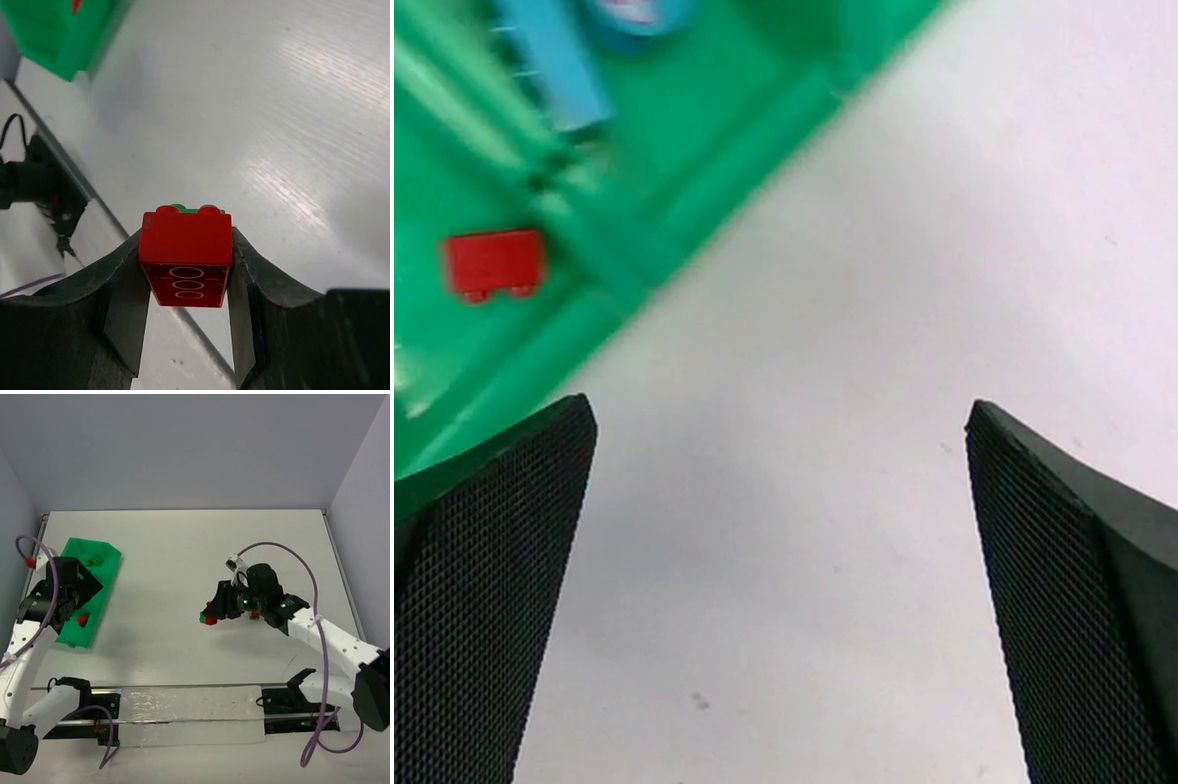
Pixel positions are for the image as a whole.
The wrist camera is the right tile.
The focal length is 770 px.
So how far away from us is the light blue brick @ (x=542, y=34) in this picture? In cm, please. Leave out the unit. 25.9
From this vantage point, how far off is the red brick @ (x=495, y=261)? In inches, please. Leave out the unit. 10.3
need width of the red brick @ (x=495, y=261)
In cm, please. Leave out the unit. 2.0
